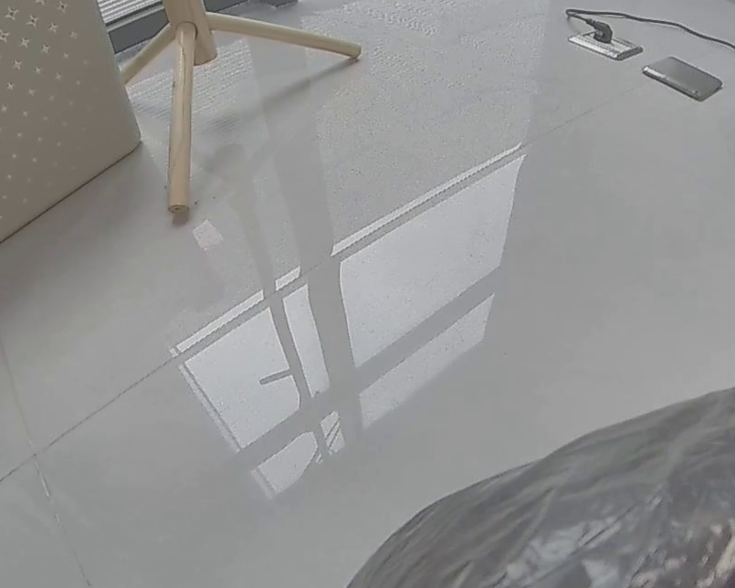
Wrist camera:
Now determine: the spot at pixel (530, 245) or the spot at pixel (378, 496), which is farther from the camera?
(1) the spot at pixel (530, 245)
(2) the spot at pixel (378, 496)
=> 1
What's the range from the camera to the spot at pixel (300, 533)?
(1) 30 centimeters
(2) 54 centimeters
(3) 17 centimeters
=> 1
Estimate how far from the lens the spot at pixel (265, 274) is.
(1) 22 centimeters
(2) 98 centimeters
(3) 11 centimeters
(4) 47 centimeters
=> 4
